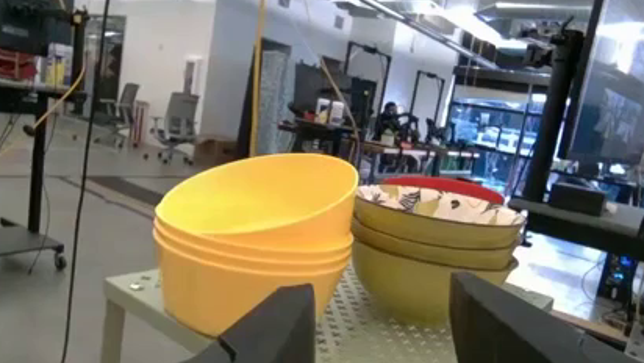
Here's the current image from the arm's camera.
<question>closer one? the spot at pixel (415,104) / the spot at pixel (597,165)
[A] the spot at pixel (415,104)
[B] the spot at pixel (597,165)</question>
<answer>B</answer>
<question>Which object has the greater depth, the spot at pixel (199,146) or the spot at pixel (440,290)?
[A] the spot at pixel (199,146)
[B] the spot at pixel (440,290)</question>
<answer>A</answer>
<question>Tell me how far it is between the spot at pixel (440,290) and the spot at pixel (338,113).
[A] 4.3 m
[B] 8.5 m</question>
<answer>A</answer>
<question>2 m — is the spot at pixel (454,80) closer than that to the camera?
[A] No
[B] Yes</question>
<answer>A</answer>
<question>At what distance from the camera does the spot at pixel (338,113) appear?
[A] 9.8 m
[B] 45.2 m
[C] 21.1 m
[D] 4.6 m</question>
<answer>D</answer>
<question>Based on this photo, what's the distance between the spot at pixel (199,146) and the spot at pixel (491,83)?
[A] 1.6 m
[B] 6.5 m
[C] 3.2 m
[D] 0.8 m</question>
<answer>C</answer>
